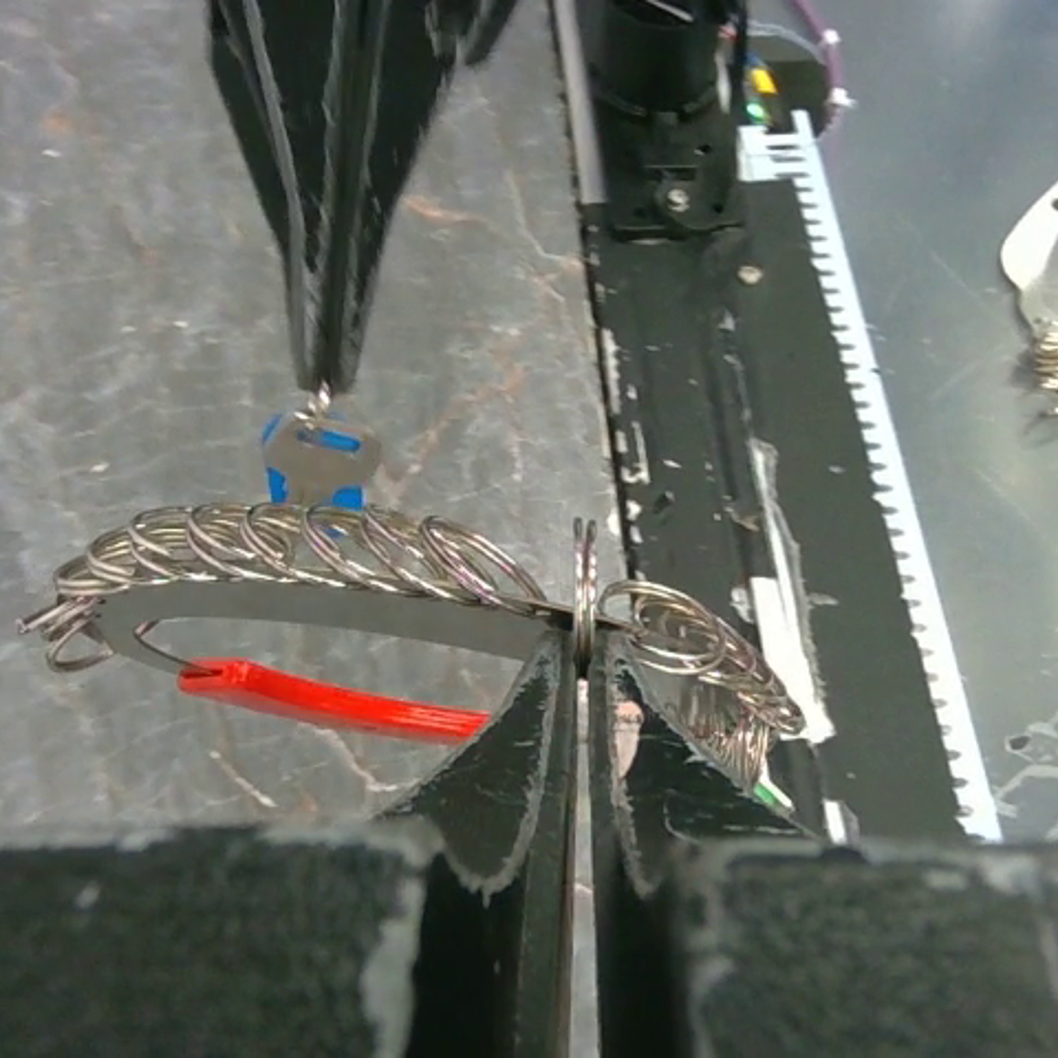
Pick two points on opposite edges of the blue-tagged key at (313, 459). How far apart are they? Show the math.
Actual size ≈ 2.4 cm
Edges: (266, 457), (378, 463)
Size in pixels = sqrt((378 - 266)^2 + (463 - 457)^2) = 112 px
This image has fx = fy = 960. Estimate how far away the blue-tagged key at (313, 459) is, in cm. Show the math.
Depth = focal length * actual size / size in pixels = 960 * 2.4 / 112 = 20.6 cm
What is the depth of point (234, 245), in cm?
46.7
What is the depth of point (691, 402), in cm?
44.2
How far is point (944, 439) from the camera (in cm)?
44.0
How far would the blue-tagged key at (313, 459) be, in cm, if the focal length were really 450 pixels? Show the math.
Depth = focal length * actual size / size in pixels = 450 * 2.4 / 112 = 9.6 cm
